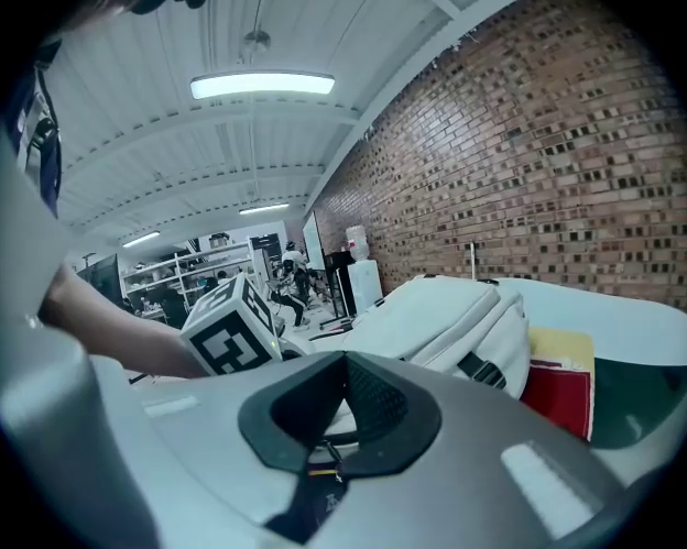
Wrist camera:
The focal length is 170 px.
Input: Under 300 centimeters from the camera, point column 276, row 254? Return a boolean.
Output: False
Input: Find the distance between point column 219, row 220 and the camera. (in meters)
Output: 3.598 meters.
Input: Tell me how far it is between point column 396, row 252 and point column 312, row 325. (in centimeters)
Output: 169.0 centimeters.
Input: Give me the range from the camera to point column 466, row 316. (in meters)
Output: 0.199 meters.
